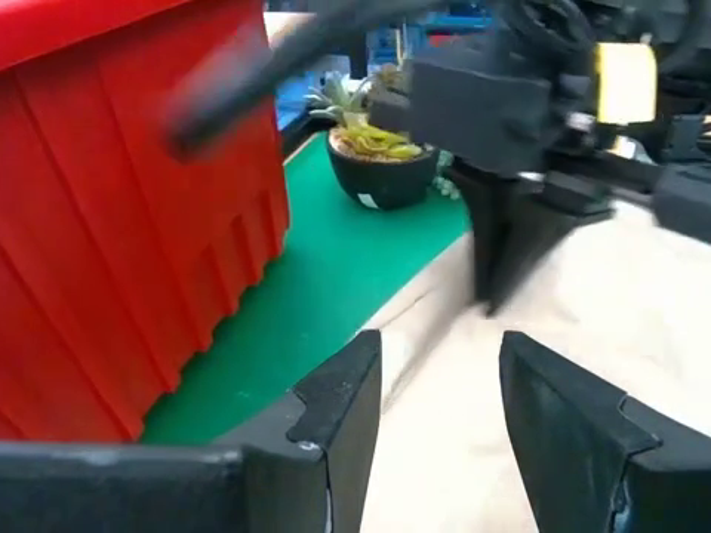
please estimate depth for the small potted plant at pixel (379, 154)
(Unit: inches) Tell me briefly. Around 15.6 in.
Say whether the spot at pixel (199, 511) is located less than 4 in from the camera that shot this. yes
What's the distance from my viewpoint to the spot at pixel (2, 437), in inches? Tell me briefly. Around 7.4 in.
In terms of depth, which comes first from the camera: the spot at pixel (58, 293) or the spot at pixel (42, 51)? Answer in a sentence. The spot at pixel (42, 51) is the nearer one.
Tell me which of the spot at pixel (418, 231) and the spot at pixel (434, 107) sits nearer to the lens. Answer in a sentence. It's the spot at pixel (434, 107).
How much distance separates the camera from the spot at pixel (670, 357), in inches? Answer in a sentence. Its depth is about 11.0 in.
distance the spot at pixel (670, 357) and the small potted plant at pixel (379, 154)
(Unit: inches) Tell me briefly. ~10.1 in
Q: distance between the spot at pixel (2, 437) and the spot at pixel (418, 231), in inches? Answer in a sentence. I'd say 11.8 in.
